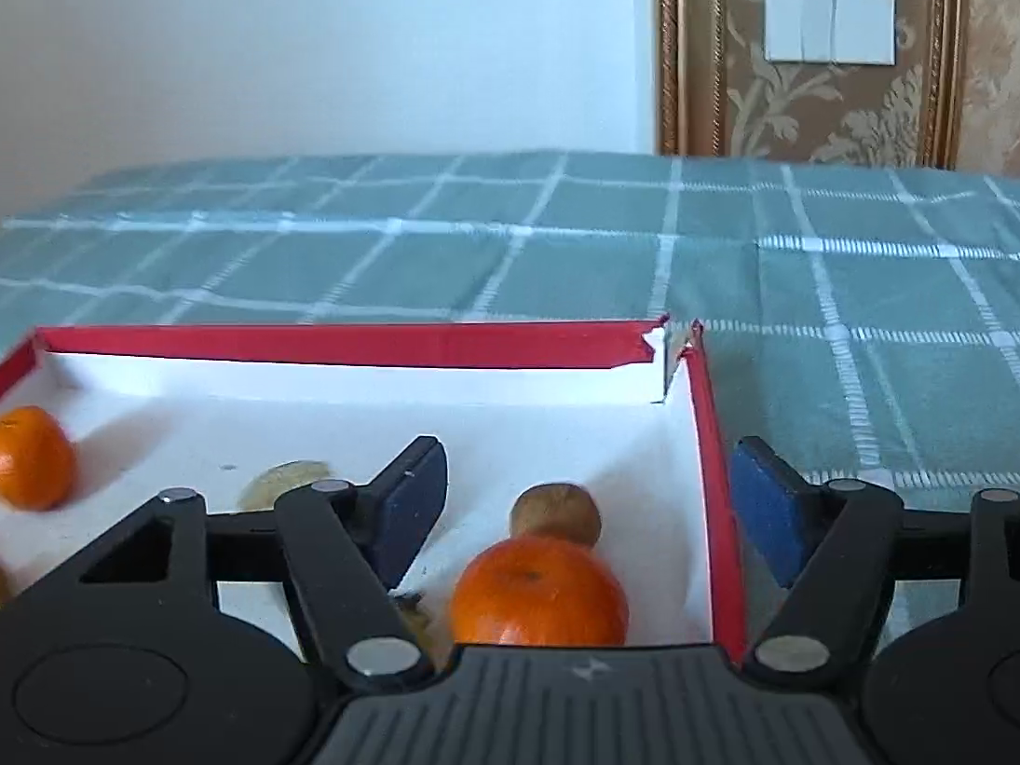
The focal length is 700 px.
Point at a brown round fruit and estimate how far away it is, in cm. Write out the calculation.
Position in the image: (562, 511)
Opposite edges: (513, 506), (600, 518)
Span in pixels = √((600 − 513)² + (518 − 506)²) = 88 px
True span ≈ 2.6 cm
Depth = focal length × true span / span in pixels = 700 × 2.6 / 88 = 20.7 cm
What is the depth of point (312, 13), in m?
0.758
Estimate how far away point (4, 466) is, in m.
0.188
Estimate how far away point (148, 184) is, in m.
0.595
